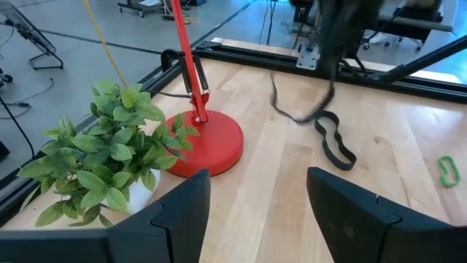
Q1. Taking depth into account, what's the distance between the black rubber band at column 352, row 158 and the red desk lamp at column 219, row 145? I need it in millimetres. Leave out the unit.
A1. 219

